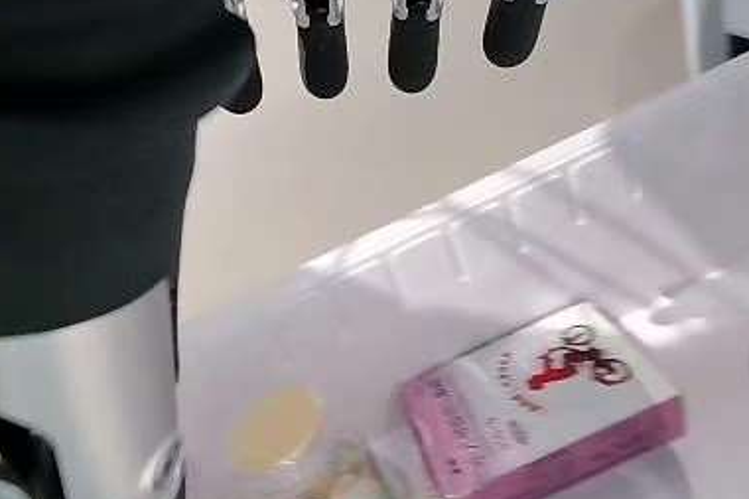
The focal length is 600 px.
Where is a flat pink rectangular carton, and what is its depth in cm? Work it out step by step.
Pixel: (543, 413)
Edge pixels: (422, 467), (644, 361)
Span in the image = sqrt((644 - 422)**2 + (467 - 361)**2) = 246 px
Actual span ~ 11.0 cm
Distance = focal length * actual span / span in the image = 600 * 11.0 / 246 = 26.8 cm
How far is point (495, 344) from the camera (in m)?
0.309
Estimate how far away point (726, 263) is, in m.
0.316
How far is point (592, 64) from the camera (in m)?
0.572
